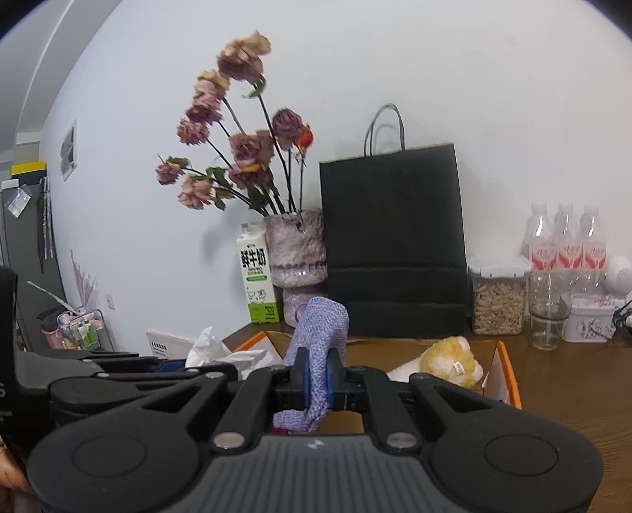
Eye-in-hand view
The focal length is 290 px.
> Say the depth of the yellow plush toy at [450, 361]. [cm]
Depth: 24.0 cm.
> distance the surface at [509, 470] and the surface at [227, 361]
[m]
0.192 m
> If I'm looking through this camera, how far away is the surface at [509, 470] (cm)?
About 3.9 cm.
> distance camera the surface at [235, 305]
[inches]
Depth: 33.9 in.
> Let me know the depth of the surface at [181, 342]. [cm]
Close to 106.1 cm.
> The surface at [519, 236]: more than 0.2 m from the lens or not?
yes
